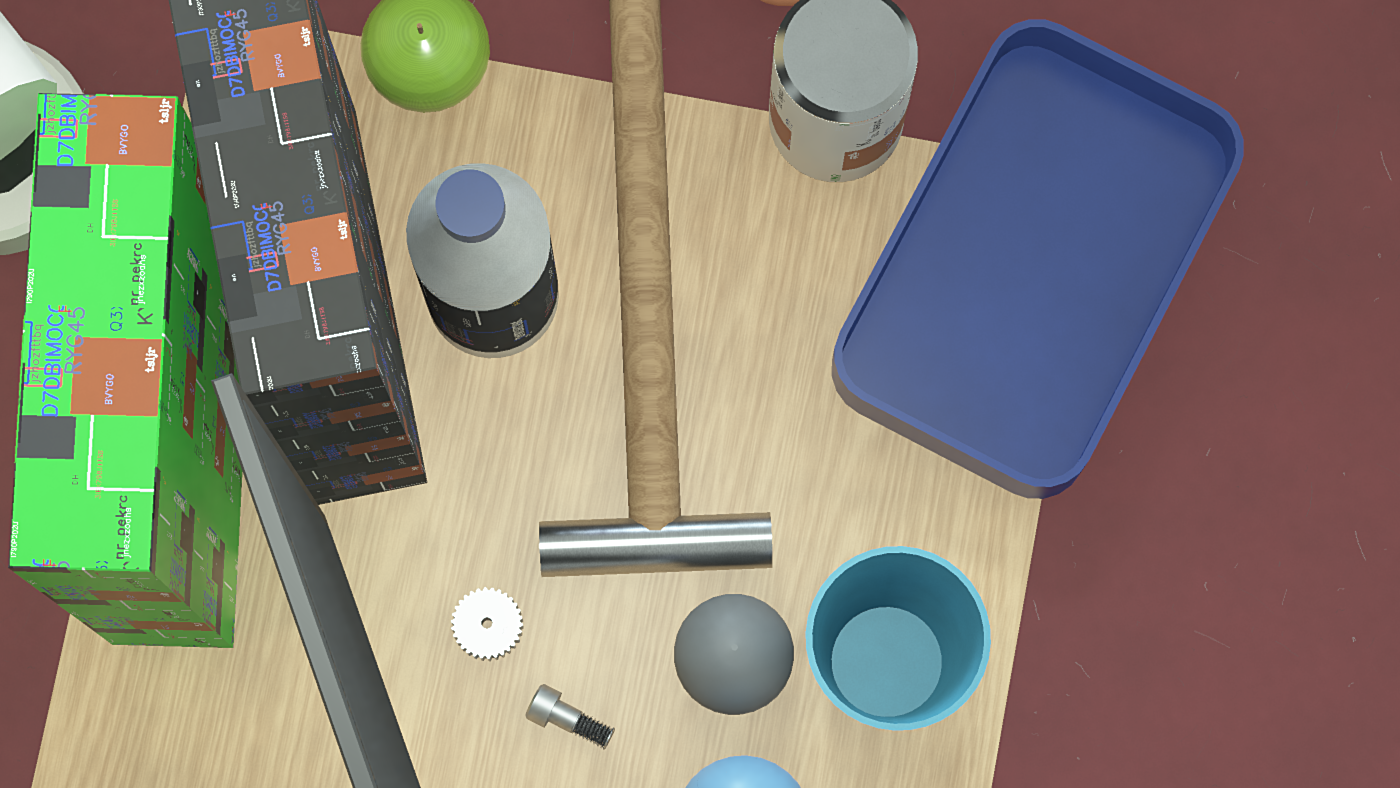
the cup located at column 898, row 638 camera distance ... 1.74m
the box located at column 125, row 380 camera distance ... 1.49m
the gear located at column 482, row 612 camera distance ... 1.73m
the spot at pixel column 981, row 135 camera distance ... 1.78m
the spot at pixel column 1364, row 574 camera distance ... 1.75m
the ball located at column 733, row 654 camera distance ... 1.68m
